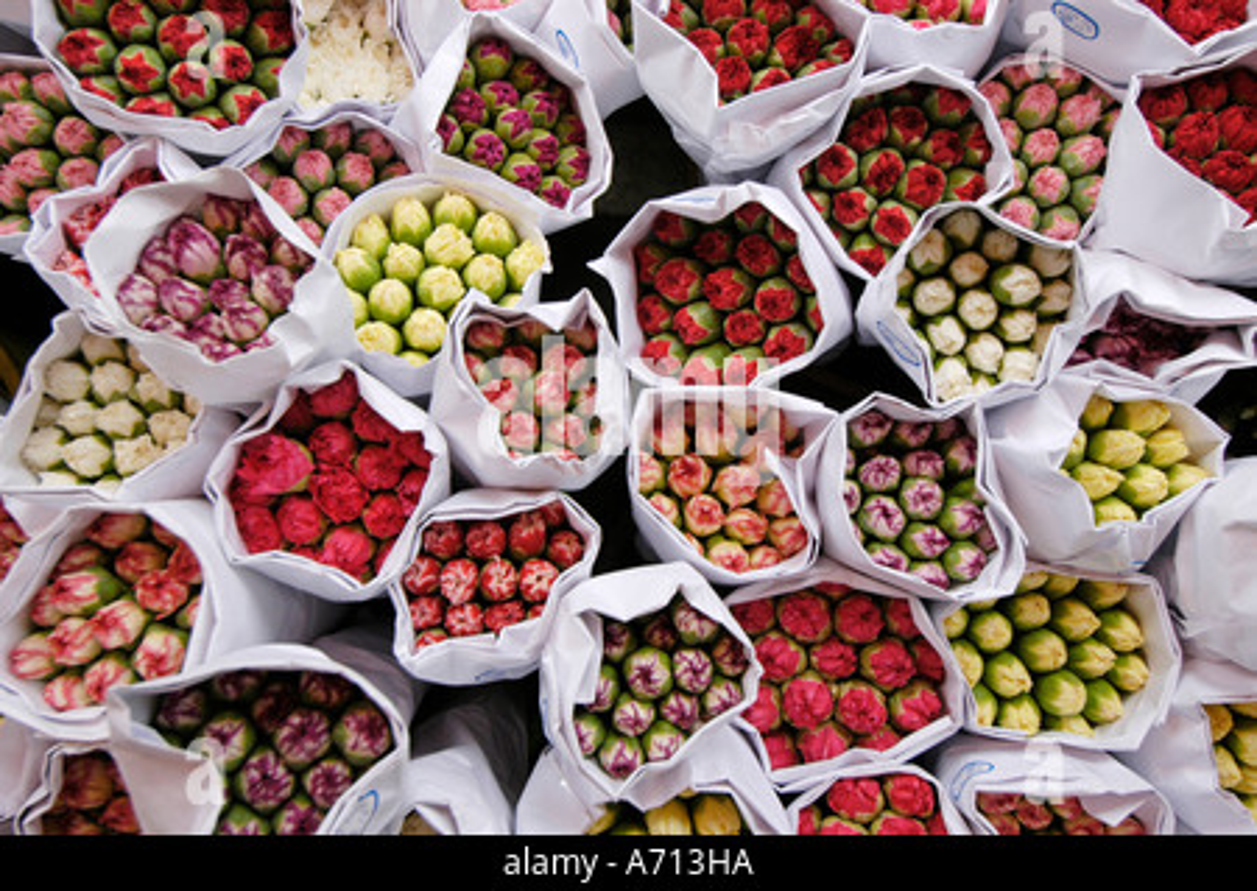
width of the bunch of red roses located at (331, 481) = 12.5 cm
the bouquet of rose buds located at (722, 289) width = 17.8 cm
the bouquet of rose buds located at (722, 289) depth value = 62.1 cm
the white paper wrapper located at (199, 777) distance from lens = 47.9 cm
